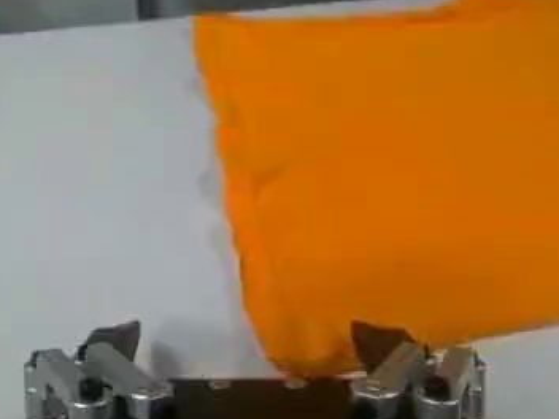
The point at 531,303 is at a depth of 10.2 inches.
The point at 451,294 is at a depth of 10.4 inches.
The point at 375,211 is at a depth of 12.2 inches.
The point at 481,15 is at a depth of 22.8 inches.
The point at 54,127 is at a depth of 15.4 inches.
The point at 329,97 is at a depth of 16.8 inches.
